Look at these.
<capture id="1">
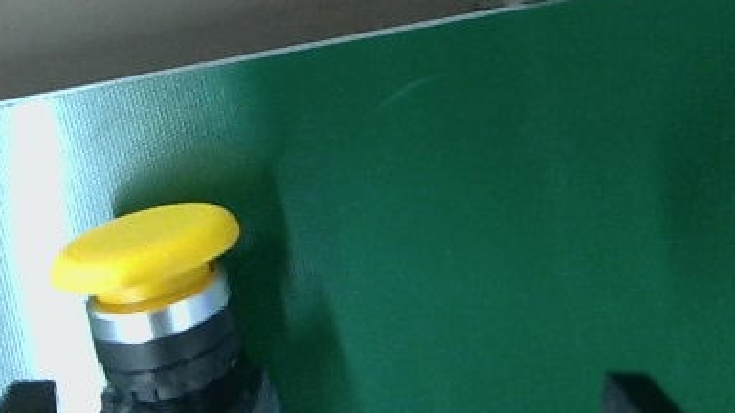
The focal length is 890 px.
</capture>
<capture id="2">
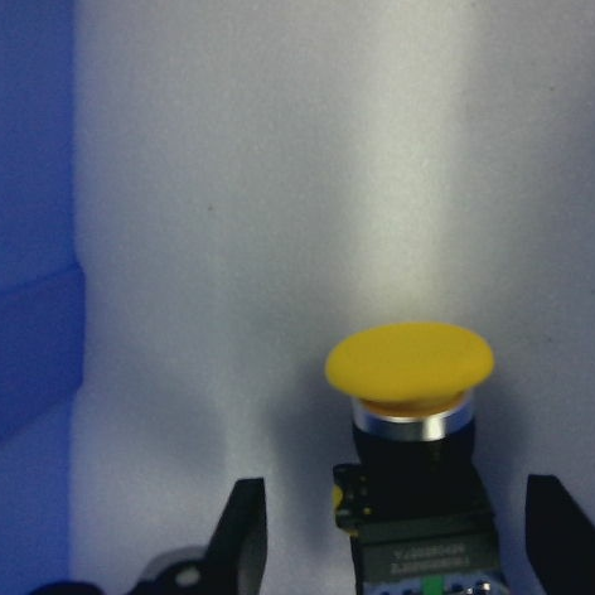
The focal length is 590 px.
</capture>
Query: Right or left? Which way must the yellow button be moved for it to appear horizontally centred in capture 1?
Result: right
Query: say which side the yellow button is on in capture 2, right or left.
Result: right
